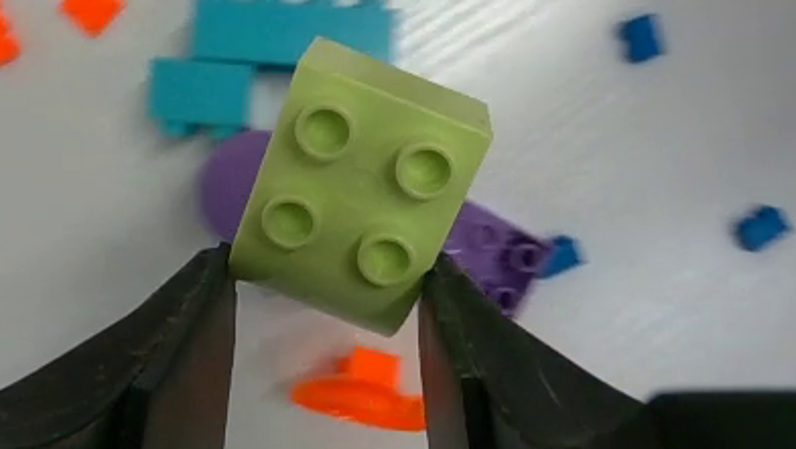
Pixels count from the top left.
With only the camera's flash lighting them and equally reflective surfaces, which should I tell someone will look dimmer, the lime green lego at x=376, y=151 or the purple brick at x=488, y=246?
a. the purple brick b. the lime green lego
a
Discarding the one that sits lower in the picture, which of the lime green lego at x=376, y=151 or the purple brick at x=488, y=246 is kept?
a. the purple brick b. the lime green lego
b
